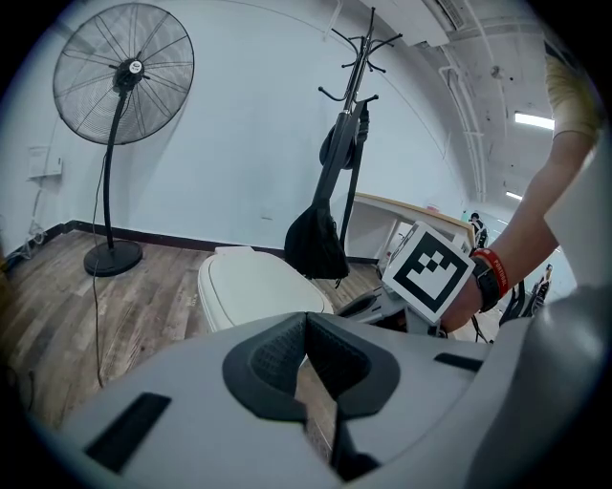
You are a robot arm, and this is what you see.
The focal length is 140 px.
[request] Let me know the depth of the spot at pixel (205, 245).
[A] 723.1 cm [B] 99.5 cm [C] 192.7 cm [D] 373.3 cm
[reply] B
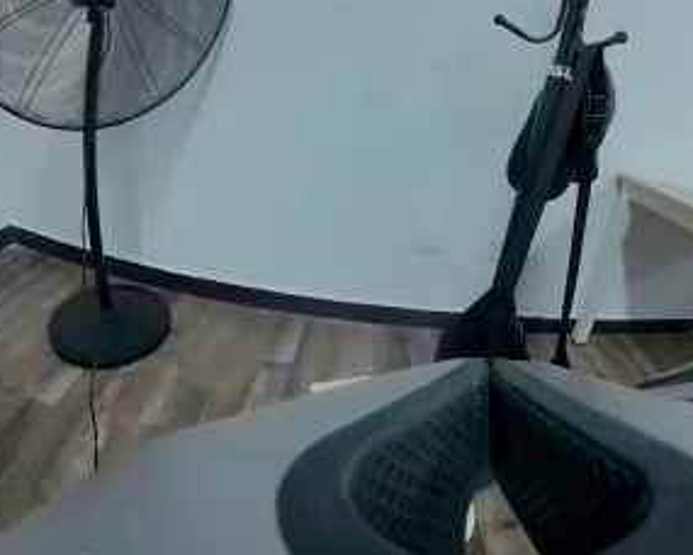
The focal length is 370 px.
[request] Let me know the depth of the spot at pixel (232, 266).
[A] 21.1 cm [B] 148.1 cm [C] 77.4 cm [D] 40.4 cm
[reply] B
